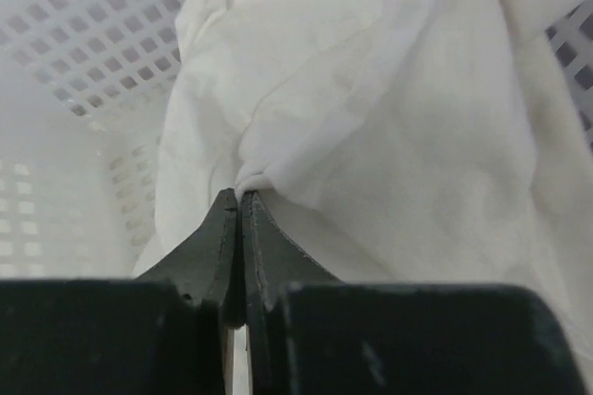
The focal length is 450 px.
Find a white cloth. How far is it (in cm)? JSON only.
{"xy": [369, 99], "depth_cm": 14.8}
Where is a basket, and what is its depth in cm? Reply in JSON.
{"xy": [17, 97], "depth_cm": 21.6}
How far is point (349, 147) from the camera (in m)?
0.149
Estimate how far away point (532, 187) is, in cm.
16.7
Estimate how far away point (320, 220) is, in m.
0.151
